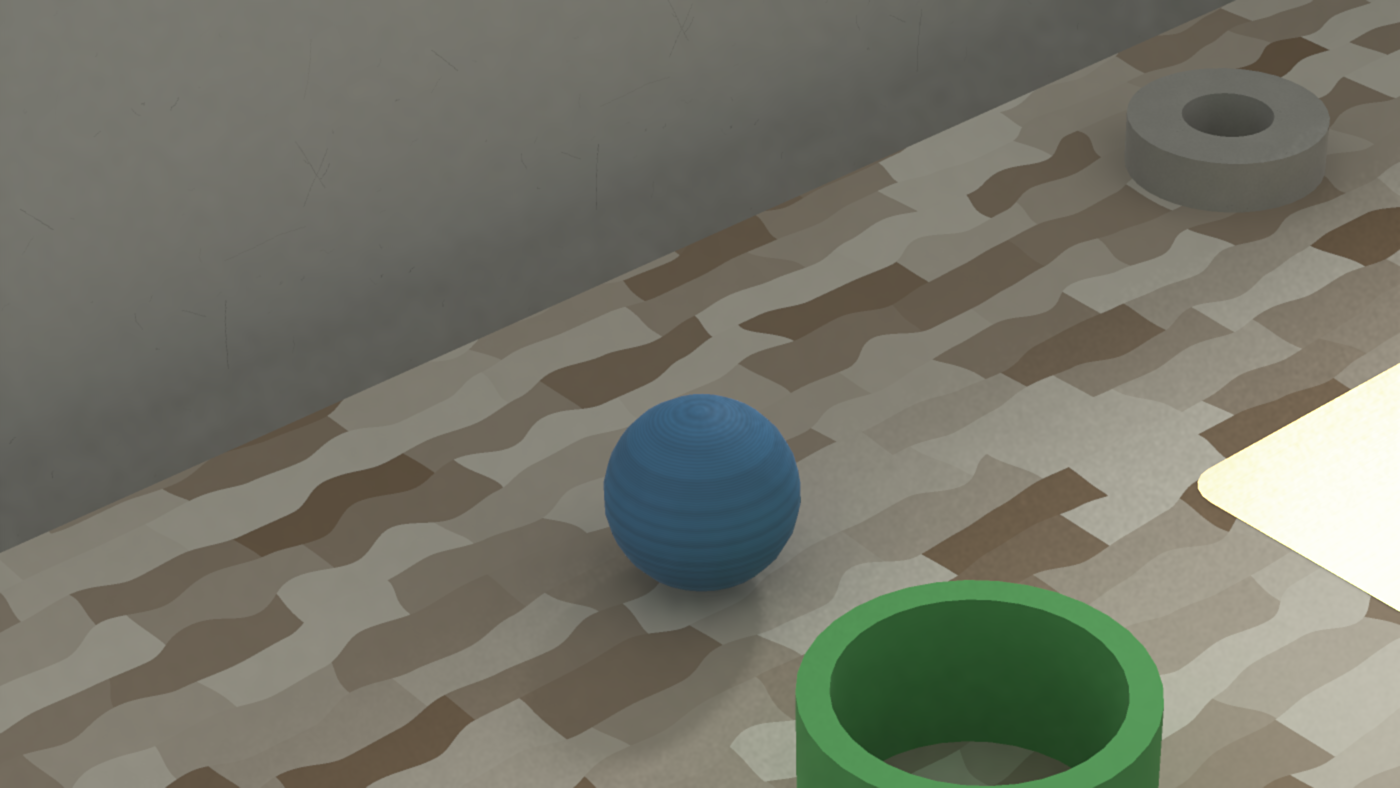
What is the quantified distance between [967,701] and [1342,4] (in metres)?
0.47

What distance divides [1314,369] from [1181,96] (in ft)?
0.50

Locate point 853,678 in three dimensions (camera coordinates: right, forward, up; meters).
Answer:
(0.040, 0.863, -0.074)

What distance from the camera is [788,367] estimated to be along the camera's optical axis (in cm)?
105.5

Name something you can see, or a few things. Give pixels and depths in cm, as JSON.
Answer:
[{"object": "ball", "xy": [702, 492], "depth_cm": 91.9}]

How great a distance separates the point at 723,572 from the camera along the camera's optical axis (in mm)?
931

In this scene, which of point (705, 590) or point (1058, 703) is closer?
point (1058, 703)

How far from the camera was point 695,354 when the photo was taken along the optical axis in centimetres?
106.3

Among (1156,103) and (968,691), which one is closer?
(968,691)

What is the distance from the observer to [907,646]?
2.865 ft

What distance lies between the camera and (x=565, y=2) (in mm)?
1123

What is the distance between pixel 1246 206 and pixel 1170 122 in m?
0.04

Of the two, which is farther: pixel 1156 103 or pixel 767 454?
pixel 1156 103

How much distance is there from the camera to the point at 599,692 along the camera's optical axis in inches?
36.12

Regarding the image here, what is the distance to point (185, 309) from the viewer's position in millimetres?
1070

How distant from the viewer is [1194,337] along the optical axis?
1064mm

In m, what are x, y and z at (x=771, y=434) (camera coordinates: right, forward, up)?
(0.020, 0.936, -0.011)

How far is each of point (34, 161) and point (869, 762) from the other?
35.1 cm
